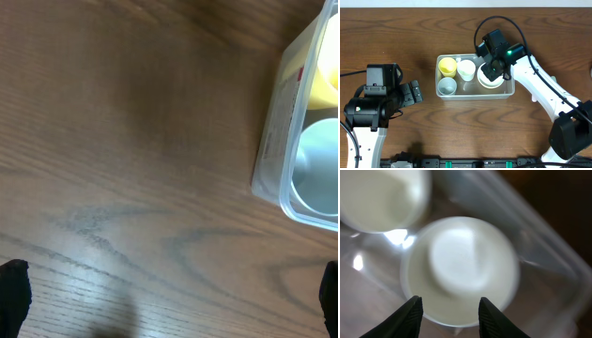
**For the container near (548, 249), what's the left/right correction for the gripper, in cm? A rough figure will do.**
15 cm right

